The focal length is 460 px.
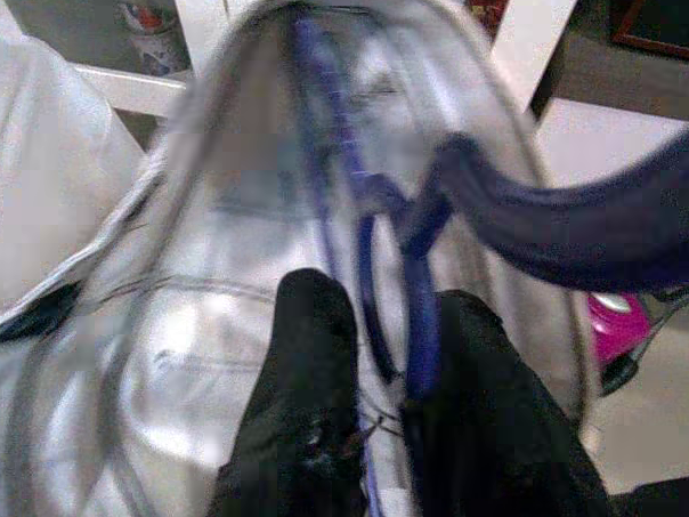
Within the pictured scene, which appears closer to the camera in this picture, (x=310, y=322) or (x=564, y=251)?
(x=564, y=251)

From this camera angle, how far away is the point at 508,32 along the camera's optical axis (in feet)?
1.439

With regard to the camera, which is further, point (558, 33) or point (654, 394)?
point (654, 394)

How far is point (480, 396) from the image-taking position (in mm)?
64

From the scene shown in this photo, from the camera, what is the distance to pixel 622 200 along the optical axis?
4.5 centimetres

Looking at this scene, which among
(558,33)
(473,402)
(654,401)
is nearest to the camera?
(473,402)

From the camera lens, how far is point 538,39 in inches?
17.26

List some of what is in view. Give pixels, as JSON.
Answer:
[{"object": "thin blue plastic hanger", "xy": [421, 318]}]

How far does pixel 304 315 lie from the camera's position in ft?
0.242

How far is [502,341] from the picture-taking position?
0.073m

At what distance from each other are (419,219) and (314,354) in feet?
0.083

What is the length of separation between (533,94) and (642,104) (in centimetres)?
12.9

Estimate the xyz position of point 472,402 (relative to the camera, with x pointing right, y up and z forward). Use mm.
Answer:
(18, -20, 65)

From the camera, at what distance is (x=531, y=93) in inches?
19.06

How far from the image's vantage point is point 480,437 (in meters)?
0.062

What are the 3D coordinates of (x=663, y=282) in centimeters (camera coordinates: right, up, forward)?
(3.1, -0.2, 4.5)

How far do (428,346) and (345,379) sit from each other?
1.6cm
